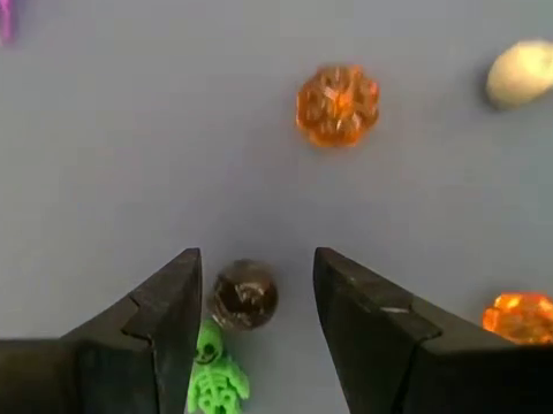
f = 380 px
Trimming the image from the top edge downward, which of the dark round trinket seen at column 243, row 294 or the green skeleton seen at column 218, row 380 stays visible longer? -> the green skeleton
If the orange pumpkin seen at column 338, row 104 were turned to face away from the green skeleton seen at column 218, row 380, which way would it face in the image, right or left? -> right
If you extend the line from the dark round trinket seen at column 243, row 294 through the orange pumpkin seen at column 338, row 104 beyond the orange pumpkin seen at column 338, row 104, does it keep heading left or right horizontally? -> right
